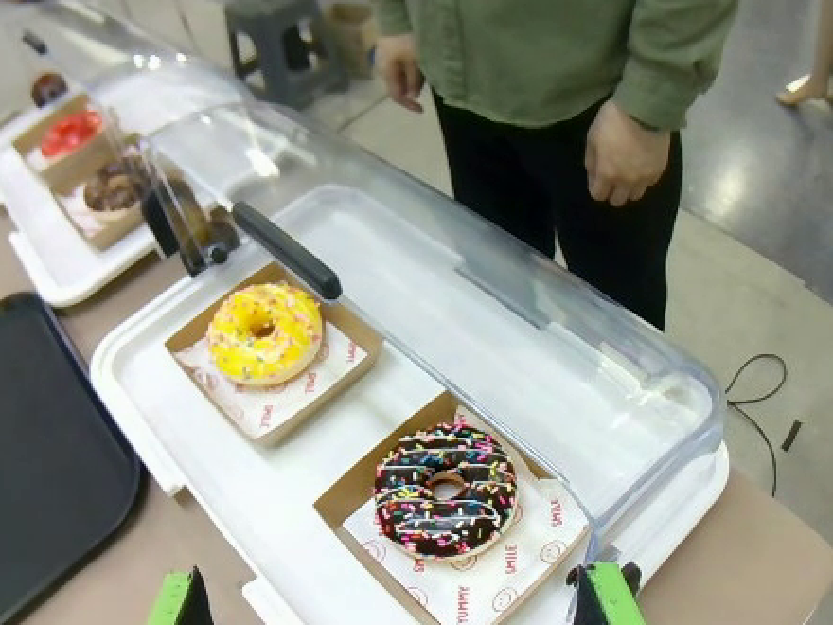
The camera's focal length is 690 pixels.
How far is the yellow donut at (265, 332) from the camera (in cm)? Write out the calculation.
Physical span ≈ 9.3 cm
Opposite edges: (208, 346), (322, 323)
Span in the image = √((322 − 208)² + (346 − 323)²) = 116 px
Distance from the camera = focal length × physical span ÷ span in the image = 690 × 9.3 ÷ 116 = 55.3 cm
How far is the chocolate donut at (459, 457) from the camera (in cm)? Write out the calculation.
Physical span ≈ 8.8 cm
Opposite edges: (375, 490), (515, 490)
Span in the image = 515 − 375 = 140 px
Distance from the camera = focal length × physical span ÷ span in the image = 690 × 8.8 ÷ 140 = 43.4 cm
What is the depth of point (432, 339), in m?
0.331
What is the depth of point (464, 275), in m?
0.361
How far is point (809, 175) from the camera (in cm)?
178.6
